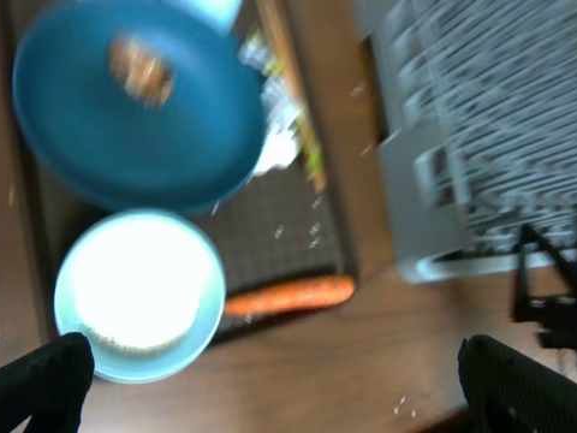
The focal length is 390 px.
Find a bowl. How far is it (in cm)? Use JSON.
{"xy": [123, 367], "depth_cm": 28.3}
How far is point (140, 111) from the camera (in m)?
0.355
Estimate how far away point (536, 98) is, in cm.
61.8
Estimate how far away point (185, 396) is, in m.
0.328
